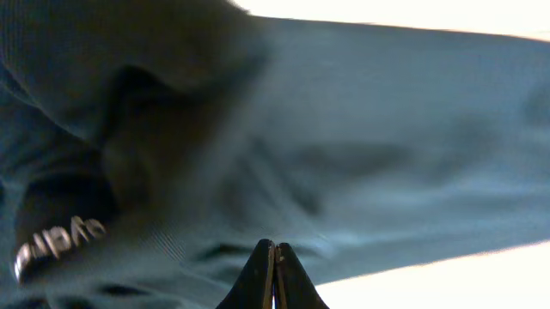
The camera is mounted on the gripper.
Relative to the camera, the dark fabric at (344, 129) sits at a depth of 6 in.
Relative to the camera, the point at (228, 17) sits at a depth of 5 in.
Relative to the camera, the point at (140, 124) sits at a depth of 6 in.
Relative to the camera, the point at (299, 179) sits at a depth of 7 in.
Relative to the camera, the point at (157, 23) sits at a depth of 5 in.
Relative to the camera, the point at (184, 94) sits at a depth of 5 in.
